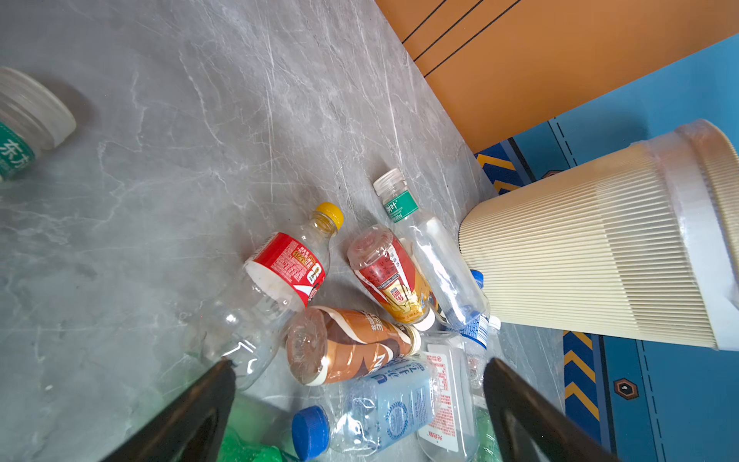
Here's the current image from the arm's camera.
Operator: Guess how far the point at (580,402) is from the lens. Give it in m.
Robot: 0.683 meters
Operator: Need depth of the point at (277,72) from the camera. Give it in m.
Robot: 0.298 meters
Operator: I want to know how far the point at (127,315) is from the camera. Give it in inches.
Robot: 7.1 inches
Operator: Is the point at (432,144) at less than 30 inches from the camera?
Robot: yep
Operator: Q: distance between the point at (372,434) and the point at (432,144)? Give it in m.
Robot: 0.424 meters
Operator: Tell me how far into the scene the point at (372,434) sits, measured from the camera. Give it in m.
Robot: 0.224 meters
